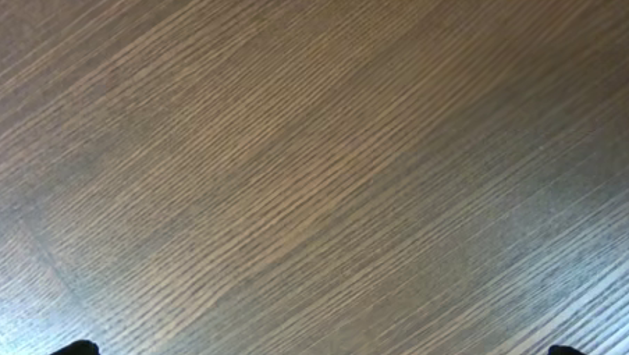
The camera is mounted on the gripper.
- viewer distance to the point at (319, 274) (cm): 24
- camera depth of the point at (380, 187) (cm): 25
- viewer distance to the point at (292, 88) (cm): 25
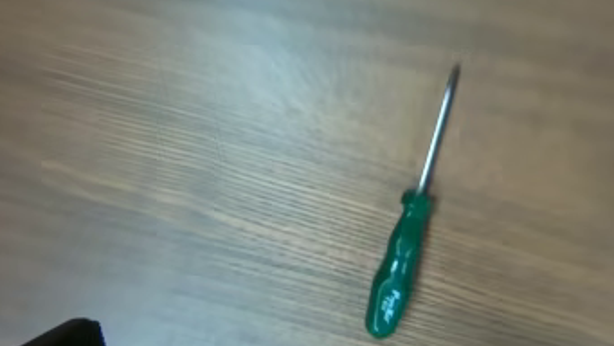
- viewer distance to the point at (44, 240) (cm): 34
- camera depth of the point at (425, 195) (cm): 29
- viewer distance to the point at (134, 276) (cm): 33
